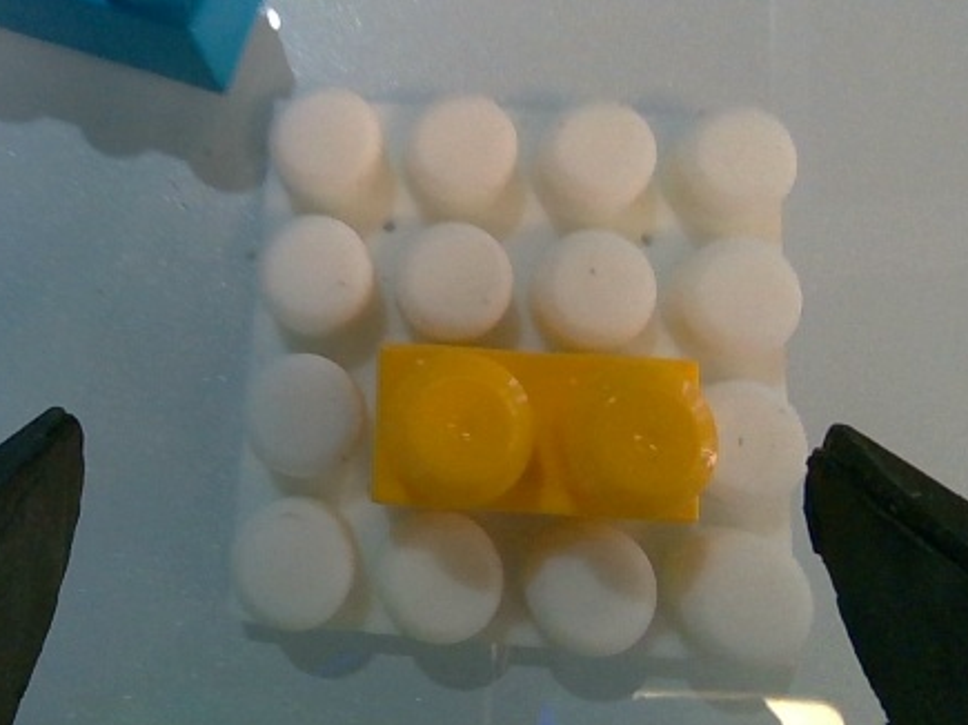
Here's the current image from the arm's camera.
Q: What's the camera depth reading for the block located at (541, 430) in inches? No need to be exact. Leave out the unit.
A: 7
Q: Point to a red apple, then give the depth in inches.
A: Red apple not found.
